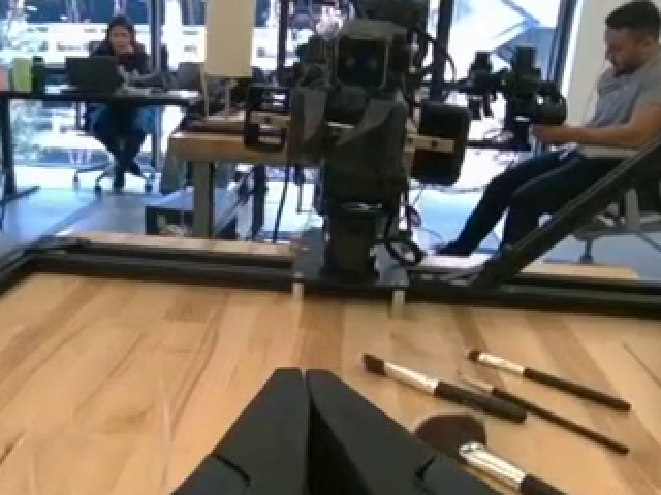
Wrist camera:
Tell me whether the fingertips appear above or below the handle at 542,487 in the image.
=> above
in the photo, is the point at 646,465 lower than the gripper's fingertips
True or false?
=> true
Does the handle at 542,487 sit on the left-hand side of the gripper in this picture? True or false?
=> false
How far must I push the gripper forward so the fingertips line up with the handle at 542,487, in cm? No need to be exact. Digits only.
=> 25
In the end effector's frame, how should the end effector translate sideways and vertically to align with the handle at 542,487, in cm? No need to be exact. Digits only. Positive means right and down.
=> [17, 20]
